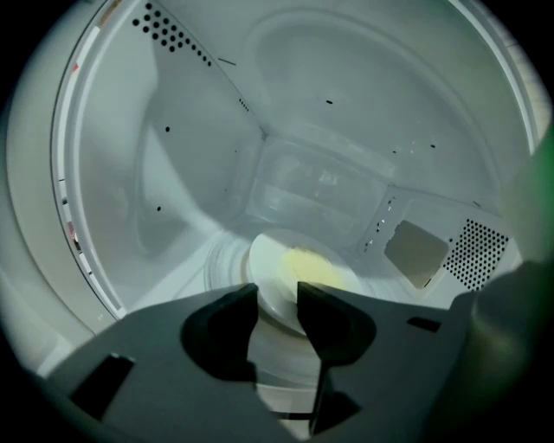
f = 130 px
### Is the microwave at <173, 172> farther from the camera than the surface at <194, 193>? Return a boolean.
False

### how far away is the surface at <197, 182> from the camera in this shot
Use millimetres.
120 mm

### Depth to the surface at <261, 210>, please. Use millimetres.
277 mm

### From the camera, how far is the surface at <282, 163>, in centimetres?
24.2 cm

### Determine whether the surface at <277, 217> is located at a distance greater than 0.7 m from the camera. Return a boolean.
False

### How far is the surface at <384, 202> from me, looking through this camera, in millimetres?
240 mm

